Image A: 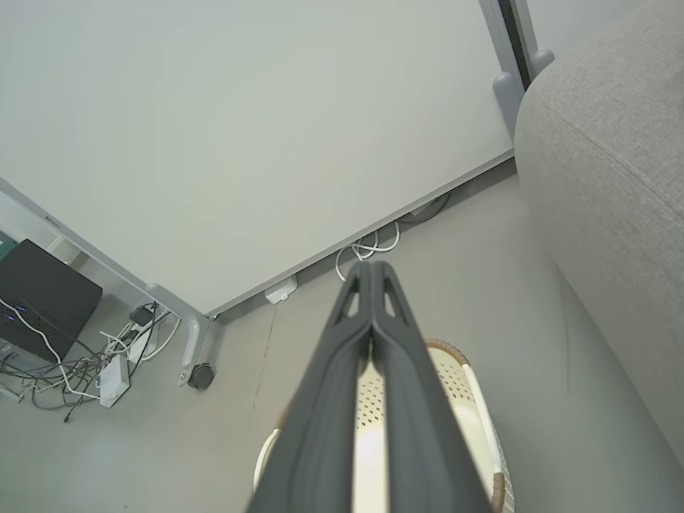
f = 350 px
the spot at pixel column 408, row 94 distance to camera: 65.2 centimeters.
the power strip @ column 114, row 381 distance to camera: 119.3 centimeters.
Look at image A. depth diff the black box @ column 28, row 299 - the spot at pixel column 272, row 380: 93.9 centimeters.
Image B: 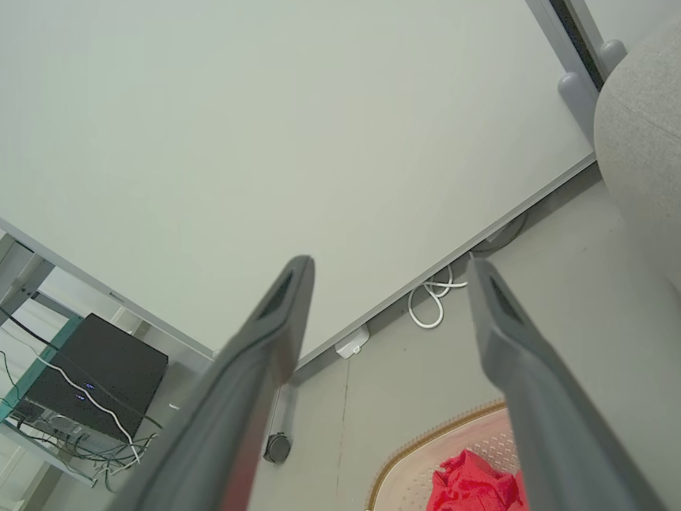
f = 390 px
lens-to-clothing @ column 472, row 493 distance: 40.6 centimeters.
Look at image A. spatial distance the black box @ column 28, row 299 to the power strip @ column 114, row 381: 95.8 centimeters.
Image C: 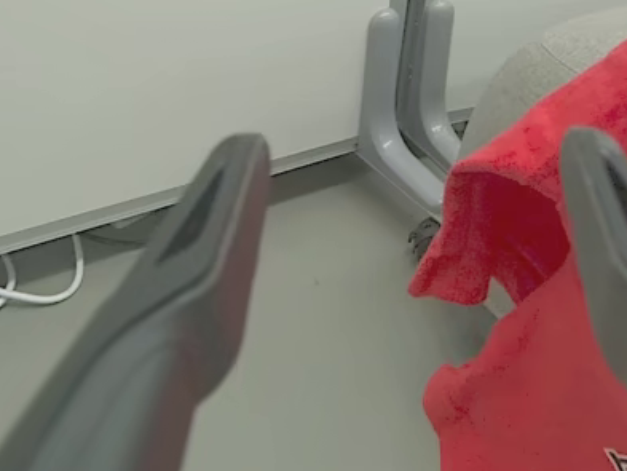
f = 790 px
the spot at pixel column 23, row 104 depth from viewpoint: 70.4 centimeters.
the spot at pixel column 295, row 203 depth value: 95.3 centimeters.
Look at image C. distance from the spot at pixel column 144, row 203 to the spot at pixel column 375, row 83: 28.4 centimeters.
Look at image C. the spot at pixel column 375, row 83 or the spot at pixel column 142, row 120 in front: The spot at pixel column 142, row 120.
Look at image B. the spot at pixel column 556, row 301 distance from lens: 63.1 centimeters.
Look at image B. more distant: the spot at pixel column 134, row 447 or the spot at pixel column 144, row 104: The spot at pixel column 134, row 447.
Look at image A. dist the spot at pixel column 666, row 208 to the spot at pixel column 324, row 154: 61.1 centimeters.
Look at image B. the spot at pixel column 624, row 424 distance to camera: 44.3 centimeters.
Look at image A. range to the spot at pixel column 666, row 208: 19.4 centimeters.
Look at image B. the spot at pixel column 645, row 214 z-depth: 32.3 centimeters.
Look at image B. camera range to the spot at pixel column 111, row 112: 68.2 centimeters.
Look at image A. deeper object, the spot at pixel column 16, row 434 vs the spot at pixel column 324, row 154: The spot at pixel column 16, row 434.
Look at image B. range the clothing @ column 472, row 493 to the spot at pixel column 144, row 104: 74.1 centimeters.
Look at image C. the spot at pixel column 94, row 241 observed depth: 88.9 centimeters.
